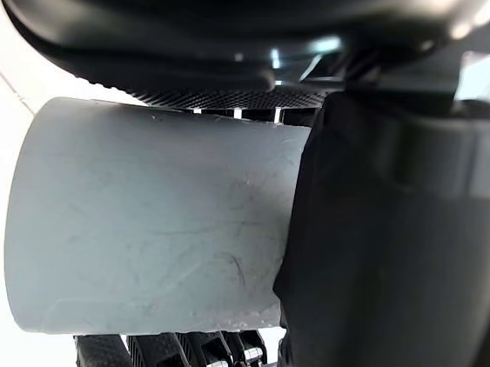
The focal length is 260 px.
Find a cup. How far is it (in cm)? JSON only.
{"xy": [154, 216], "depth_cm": 6.3}
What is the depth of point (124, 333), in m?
0.071
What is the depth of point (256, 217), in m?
0.067
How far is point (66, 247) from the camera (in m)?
0.060
